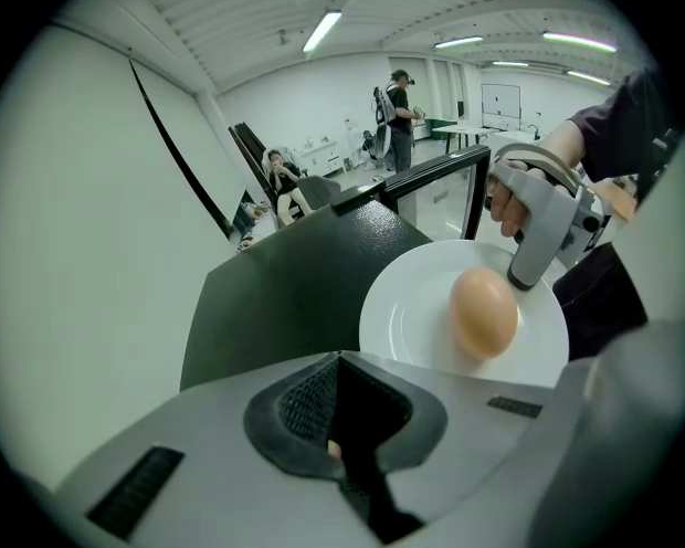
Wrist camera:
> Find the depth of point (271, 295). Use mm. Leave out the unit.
205
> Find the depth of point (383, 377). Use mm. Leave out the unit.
73
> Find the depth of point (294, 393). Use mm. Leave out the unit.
66
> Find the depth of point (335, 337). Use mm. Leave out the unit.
145
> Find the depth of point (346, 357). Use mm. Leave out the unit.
98
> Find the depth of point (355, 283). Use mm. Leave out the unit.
175
